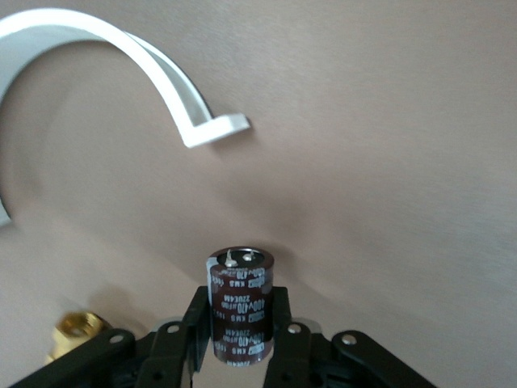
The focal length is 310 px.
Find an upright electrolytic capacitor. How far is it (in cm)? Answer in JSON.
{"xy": [240, 305], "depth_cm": 13.2}
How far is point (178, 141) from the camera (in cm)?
17.3
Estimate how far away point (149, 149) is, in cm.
17.7
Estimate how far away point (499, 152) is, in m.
0.144
